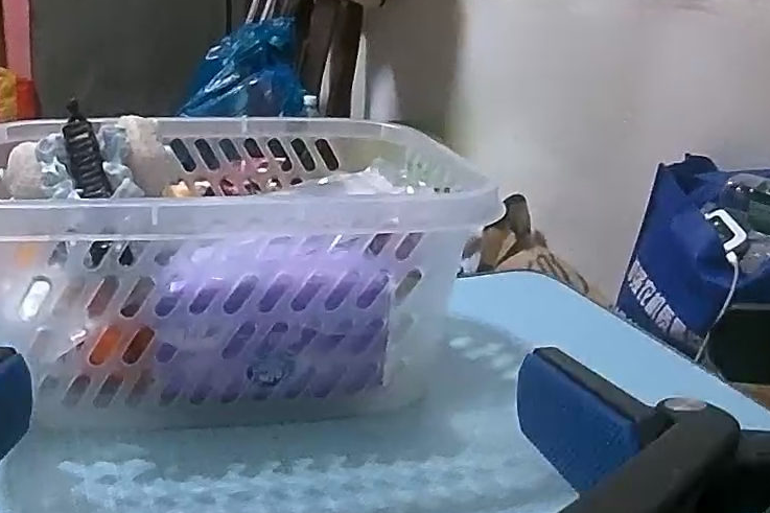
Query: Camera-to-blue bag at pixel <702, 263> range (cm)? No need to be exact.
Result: 74 cm
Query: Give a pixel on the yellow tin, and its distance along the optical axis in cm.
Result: no yellow tin visible
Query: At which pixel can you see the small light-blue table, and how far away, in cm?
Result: <274, 483>, 35 cm
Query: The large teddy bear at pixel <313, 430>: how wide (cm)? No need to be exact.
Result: not in frame
